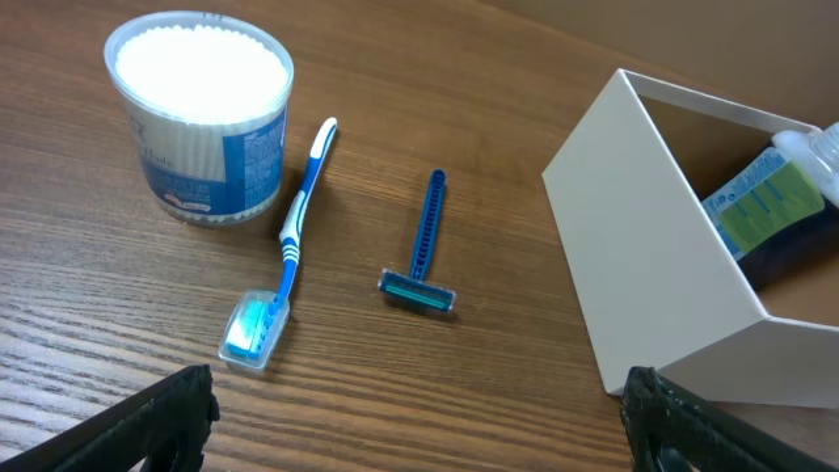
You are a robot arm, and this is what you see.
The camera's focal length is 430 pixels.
sideways move to the toothbrush at column 257, row 321: Left 7.6 cm
the toothbrush at column 257, row 321 distance from lens: 20.0 cm
the box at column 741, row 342 lateral offset from jaws: Right 14.3 cm
the box depth (from camera): 18.8 cm
